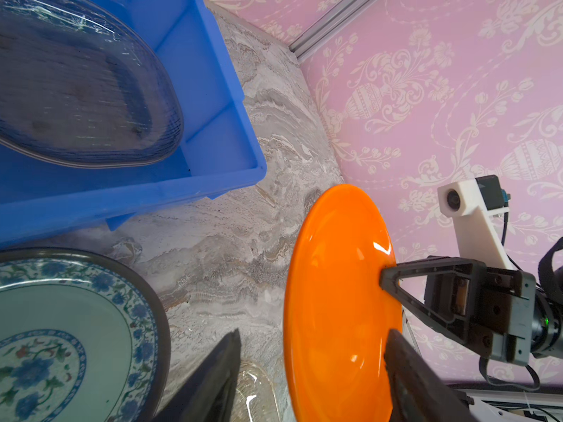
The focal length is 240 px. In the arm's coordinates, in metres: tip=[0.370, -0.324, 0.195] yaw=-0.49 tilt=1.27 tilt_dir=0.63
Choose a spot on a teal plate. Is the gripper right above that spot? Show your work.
Teal plate: pixel (75, 339)
Going straight down, the gripper lands at: (131, 354)
Gap right in the image ≈ -0.037 m
Gap up in the image ≈ 0.008 m
Image right, in the arm's axes = (cos(yaw), sin(yaw)) = (cos(-0.49), sin(-0.49)) = (0.882, -0.471)
Image up, in the arm's axes = (-sin(yaw), cos(yaw)) = (0.471, 0.882)
Move = gap right × image right + gap up × image up = -0.037 × (0.882, -0.471) + 0.008 × (0.471, 0.882) = (-0.029, 0.024) m
Target = tip + move = (0.370, -0.324) + (-0.029, 0.024) = (0.341, -0.300) m
Length of the move = √((-0.029)² + 0.024²) = 0.038 m
Lined up (within 0.02 m)? 0.038 ≥ 0.02, so no
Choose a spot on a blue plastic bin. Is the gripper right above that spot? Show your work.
Blue plastic bin: pixel (209, 163)
Going straight down, the gripper lands at: (131, 354)
Gap right in the image ≈ 0.002 m
Gap up in the image ≈ 0.166 m
Image right, in the arm's axes = (cos(yaw), sin(yaw)) = (cos(-0.49), sin(-0.49)) = (0.882, -0.471)
Image up, in the arm's axes = (-sin(yaw), cos(yaw)) = (0.471, 0.882)
Move = gap right × image right + gap up × image up = 0.002 × (0.882, -0.471) + 0.166 × (0.471, 0.882) = (0.080, 0.145) m
Target = tip + move = (0.370, -0.324) + (0.080, 0.145) = (0.450, -0.179) m
Length of the move = √(0.080² + 0.145²) = 0.166 m
Lined up (within 0.02 m)? 0.166 ≥ 0.02, so no
